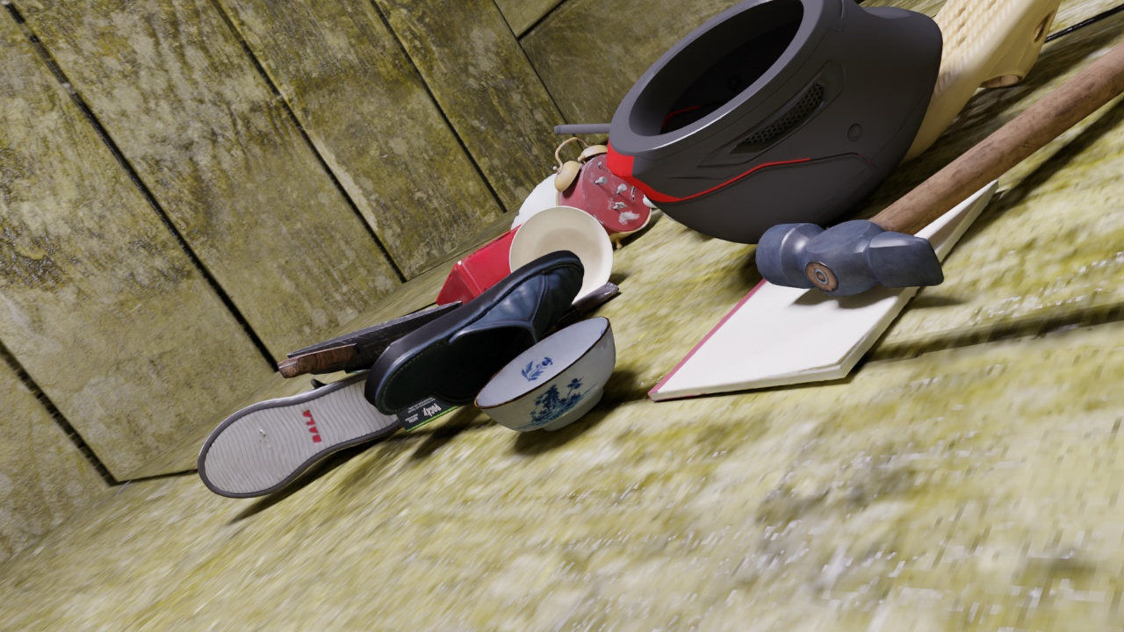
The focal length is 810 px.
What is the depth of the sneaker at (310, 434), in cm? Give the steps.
Edges: (201, 480), (365, 396)
True size across the line of sight: about 21.1 cm
Size in the image = sqrt((365 - 201)^2 + (480 - 396)^2) = 184 px
Depth = focal length * true size / size in the image = 810 * 21.1 / 184 = 92.9 cm
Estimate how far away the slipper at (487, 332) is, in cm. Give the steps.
Edges: (366, 400), (583, 272)
True size across the line of sight: about 23.9 cm
Size in the image = sqrt((583 - 366)^2 + (400 - 272)^2) = 252 px
Depth = focal length * true size / size in the image = 810 * 23.9 / 252 = 76.8 cm
